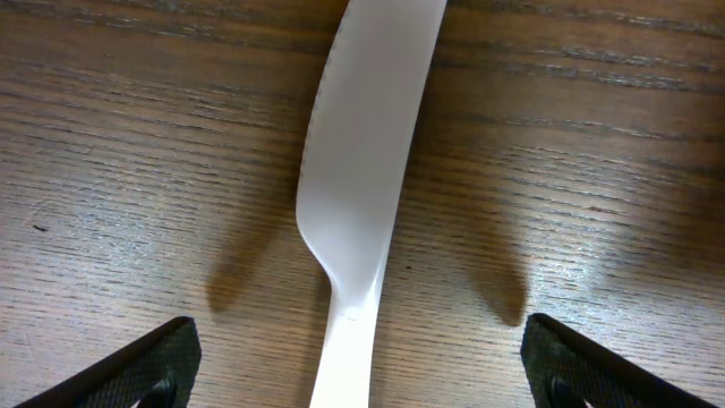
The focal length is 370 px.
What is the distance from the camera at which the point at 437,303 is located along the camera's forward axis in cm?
9.8

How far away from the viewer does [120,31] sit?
0.238ft

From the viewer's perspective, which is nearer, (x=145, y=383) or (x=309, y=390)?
(x=145, y=383)

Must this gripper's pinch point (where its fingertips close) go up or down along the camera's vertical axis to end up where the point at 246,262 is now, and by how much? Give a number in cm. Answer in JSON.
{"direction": "up", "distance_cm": 1.9}

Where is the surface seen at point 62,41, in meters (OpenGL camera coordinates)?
(-0.061, 0.033, -0.074)

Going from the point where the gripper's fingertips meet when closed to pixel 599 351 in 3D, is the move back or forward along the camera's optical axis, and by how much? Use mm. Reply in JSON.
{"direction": "back", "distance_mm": 25}

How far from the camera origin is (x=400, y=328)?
102mm

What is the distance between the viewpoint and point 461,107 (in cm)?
7.7

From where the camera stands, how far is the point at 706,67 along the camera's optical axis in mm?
72

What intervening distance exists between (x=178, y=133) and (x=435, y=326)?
8.1 cm

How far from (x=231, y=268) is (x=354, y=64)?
59mm

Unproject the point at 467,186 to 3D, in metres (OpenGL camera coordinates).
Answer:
(0.024, 0.004, -0.084)

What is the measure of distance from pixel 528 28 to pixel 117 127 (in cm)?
8.8

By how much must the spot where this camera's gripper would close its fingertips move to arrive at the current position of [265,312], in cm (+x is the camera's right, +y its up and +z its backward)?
(-2.6, 0.4, -0.6)

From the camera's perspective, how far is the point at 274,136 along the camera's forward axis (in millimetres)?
81

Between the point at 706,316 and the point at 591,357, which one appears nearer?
the point at 591,357

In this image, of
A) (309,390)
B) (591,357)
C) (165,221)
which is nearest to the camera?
(591,357)

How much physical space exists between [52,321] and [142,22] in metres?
0.090

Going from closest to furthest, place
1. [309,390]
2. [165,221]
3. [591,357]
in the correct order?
[591,357], [165,221], [309,390]

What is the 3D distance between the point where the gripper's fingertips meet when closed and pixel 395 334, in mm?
14

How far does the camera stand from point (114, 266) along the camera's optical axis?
0.317 feet

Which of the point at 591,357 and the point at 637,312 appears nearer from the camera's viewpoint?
the point at 591,357

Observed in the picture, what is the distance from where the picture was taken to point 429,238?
9.0 centimetres

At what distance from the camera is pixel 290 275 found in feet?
0.315

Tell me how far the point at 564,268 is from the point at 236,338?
0.091m

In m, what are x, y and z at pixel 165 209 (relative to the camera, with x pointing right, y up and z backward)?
(-0.048, -0.001, -0.089)
